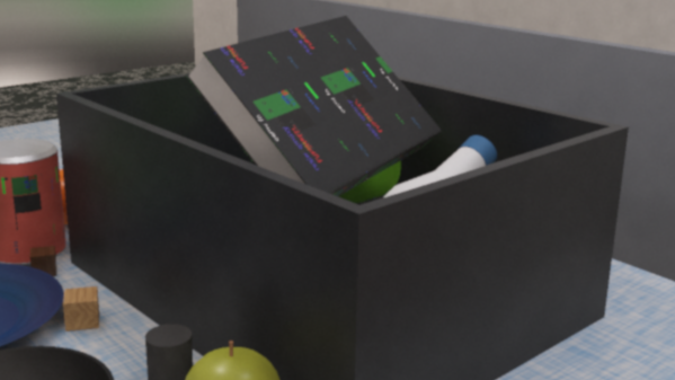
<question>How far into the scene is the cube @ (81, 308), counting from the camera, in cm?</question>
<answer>Roughly 68.7 centimeters</answer>
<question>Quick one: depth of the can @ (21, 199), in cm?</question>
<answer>Roughly 78.3 centimeters</answer>
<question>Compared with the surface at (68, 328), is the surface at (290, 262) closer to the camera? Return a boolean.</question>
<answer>True</answer>
